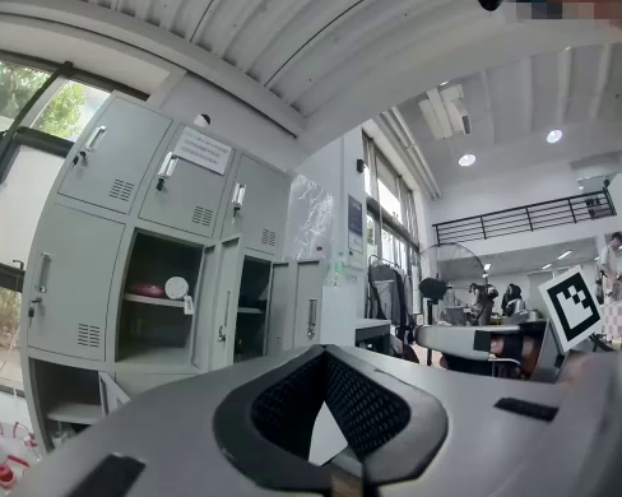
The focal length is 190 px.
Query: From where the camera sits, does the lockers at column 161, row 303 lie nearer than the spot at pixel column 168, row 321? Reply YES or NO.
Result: YES
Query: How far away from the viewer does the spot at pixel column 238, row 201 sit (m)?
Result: Around 0.766 m
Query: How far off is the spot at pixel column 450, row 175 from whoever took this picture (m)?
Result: Around 4.812 m
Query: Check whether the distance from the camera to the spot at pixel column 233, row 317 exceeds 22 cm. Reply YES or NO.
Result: YES
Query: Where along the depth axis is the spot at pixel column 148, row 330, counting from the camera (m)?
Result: Around 0.714 m
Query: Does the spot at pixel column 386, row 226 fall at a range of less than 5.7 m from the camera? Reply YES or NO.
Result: YES
